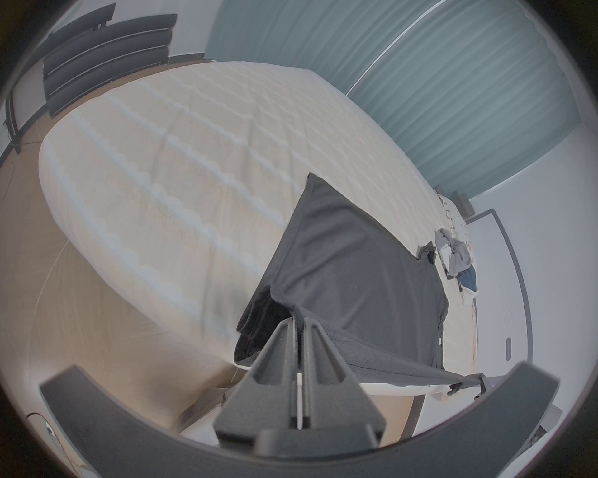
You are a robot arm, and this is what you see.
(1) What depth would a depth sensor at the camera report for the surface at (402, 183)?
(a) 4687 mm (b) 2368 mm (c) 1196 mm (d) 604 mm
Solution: (d)
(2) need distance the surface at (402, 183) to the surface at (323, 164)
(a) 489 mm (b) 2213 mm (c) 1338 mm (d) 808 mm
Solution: (a)
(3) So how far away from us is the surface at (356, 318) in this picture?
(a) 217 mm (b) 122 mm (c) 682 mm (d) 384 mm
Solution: (a)
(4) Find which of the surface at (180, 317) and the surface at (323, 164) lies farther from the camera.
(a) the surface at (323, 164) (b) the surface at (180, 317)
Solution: (a)
